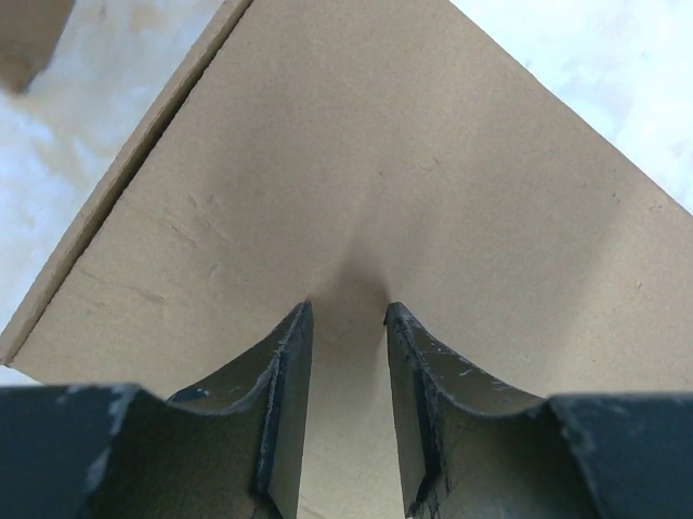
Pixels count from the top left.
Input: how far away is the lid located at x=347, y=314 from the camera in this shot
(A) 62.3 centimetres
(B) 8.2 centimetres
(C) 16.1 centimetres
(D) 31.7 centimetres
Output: C
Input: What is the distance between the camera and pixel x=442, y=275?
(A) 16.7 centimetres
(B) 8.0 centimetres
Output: A
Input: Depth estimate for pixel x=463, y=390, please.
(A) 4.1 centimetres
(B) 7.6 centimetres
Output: B
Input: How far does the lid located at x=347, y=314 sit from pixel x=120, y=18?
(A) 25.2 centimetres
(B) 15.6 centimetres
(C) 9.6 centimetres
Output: B
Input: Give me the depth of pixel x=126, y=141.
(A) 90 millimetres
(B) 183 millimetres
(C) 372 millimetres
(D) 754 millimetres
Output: B
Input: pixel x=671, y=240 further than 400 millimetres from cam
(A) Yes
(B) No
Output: B
